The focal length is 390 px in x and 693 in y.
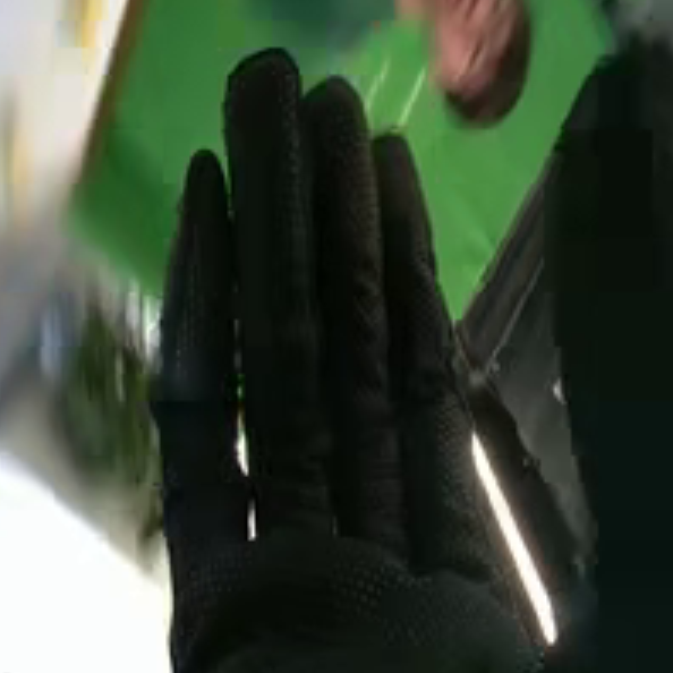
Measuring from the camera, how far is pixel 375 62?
1257 millimetres

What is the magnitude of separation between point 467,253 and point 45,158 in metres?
1.298

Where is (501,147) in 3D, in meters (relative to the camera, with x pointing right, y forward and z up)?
(0.570, 1.338, 0.367)

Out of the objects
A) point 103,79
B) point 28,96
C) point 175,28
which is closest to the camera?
point 28,96

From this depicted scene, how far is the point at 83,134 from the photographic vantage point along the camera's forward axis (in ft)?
1.286

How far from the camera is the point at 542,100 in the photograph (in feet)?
4.301

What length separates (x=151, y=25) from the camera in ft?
3.707

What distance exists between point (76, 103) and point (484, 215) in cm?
129.2

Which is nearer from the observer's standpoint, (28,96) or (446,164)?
(28,96)

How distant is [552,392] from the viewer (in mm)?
2129

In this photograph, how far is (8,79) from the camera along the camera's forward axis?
9.98 inches

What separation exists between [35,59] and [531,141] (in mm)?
1417

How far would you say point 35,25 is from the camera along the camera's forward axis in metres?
0.258

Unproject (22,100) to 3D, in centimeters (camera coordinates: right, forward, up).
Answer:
(-22.9, 27.4, 9.7)

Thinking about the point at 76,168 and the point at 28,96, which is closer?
the point at 28,96

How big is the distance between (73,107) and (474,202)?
1.265 m

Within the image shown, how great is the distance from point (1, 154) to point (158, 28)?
101.2cm

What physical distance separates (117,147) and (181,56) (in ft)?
0.867

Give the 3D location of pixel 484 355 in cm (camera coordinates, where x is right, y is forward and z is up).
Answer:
(96.2, 251.3, -7.0)

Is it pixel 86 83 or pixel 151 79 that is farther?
pixel 151 79

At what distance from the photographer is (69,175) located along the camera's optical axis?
397 millimetres

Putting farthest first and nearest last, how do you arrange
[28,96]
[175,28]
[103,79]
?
[175,28], [103,79], [28,96]

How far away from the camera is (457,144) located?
1.331 m
